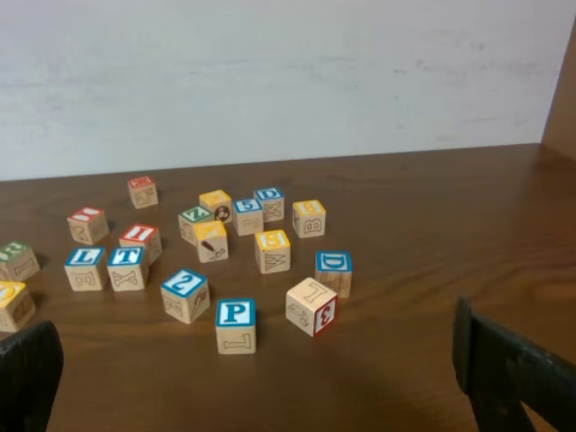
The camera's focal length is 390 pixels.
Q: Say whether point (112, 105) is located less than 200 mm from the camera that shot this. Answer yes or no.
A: No
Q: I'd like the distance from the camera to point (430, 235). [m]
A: 0.449 m
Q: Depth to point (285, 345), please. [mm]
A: 311 mm
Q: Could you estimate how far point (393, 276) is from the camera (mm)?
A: 387 mm
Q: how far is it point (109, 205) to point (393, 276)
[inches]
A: 14.3 in
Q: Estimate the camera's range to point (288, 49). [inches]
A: 21.7 in
